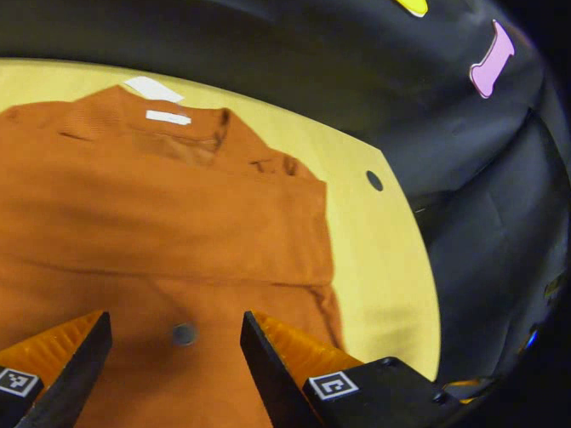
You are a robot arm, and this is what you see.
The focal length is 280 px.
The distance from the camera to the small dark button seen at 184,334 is 7.6 inches.
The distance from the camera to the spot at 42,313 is 5.0 inches.
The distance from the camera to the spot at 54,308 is 5.4 inches.
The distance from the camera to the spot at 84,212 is 7.2 inches.
